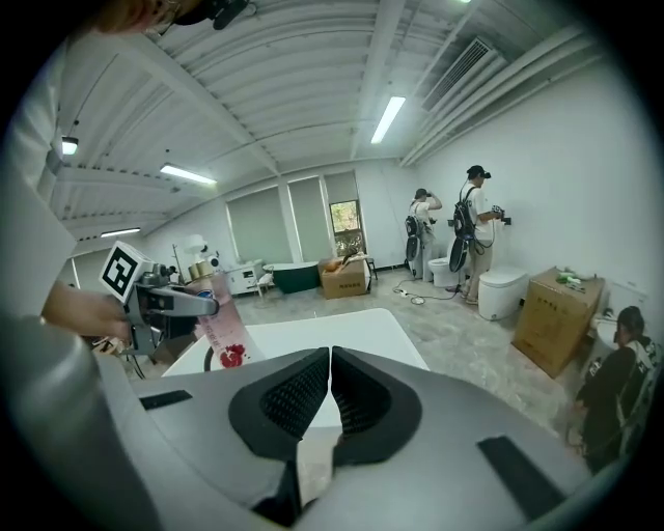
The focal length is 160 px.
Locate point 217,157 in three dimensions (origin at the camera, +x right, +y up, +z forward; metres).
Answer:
(-1.918, 1.857, 1.986)

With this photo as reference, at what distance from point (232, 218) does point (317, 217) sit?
2.34m

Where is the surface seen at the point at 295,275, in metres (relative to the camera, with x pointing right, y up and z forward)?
(-0.794, -0.192, 3.437)

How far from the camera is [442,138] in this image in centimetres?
211.2

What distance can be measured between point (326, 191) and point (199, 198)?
348.0 cm

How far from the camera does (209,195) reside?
10.788 feet

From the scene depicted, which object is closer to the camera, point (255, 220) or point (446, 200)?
point (446, 200)

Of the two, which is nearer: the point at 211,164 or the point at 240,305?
the point at 211,164

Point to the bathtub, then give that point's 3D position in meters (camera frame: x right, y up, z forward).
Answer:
(296, 278), at (-0.776, -0.263, 3.461)

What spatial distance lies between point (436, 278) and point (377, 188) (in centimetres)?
264.6

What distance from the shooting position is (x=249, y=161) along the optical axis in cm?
267.6

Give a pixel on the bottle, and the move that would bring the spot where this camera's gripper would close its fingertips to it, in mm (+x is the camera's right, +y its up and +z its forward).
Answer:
(224, 333), offset (-162, -53, 104)

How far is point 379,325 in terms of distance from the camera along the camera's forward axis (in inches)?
40.28

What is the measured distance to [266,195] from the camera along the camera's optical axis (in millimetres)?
3688

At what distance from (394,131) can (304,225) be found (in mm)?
2983

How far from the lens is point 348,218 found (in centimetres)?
408.3

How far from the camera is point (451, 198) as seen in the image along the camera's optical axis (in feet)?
8.28

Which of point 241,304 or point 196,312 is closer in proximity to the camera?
point 196,312

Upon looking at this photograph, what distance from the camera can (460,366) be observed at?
3.201 feet
